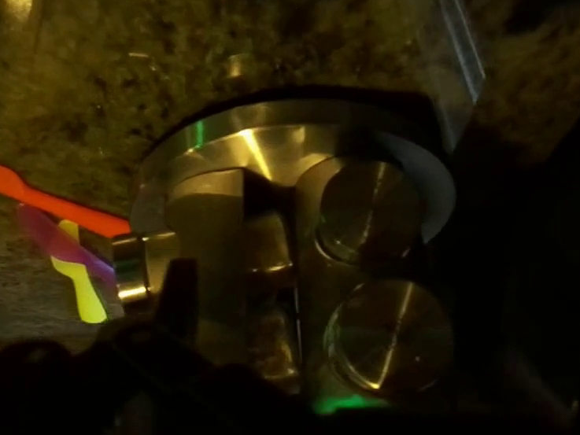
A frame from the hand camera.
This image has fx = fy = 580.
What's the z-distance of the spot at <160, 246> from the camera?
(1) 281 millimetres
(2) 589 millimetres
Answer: 1
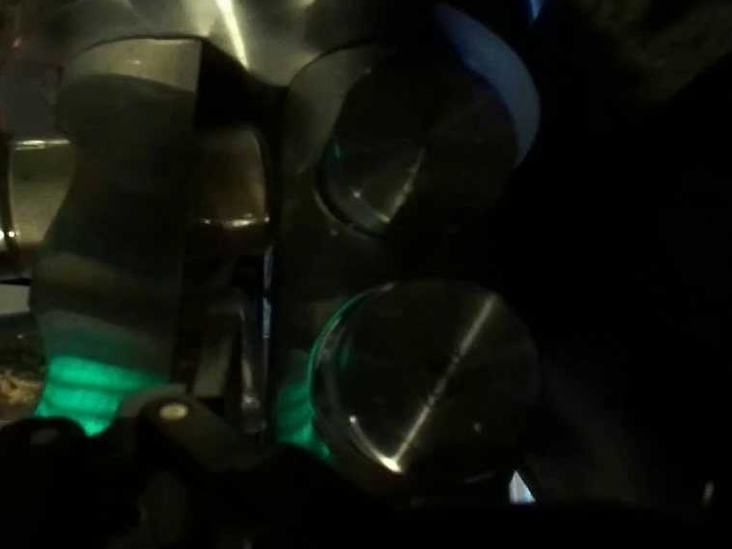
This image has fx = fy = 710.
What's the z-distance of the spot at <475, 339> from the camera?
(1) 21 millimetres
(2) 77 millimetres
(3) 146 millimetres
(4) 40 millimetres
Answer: 3
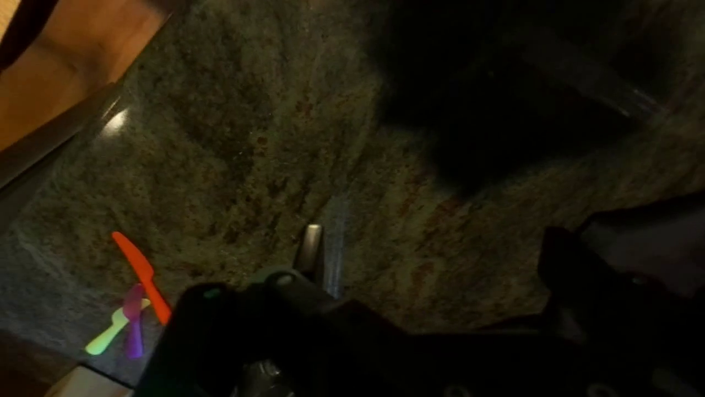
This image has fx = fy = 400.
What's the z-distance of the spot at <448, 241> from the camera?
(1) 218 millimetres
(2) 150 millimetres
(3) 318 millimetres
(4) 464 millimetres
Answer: 4
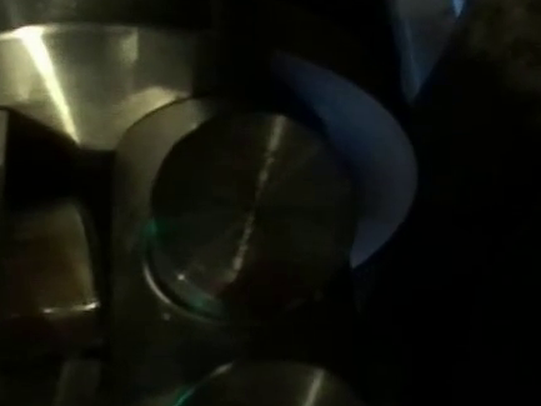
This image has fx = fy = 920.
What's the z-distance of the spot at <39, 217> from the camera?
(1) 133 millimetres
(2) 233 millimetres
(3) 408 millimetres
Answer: 2
